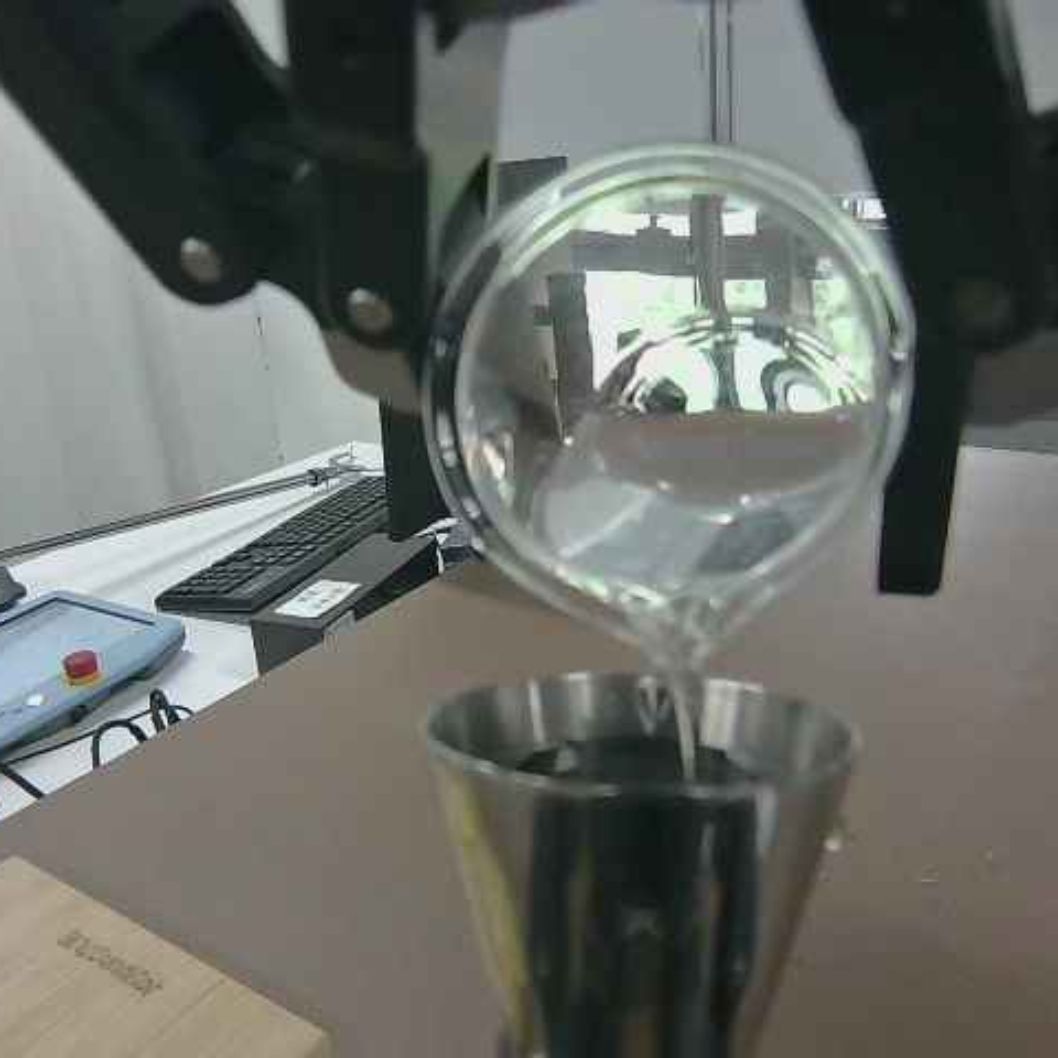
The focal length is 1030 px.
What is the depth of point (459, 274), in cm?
12.4
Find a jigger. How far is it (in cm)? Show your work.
Position in the image: (638, 891)
Edge pixels: (461, 866), (816, 866)
Size in the image = 816 - 461 = 355 px
Physical size ≈ 3.5 cm
Depth = focal length · physical size / size in the image = 1030 · 3.5 / 355 = 10.2 cm
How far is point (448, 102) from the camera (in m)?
0.103
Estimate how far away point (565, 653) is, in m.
0.774
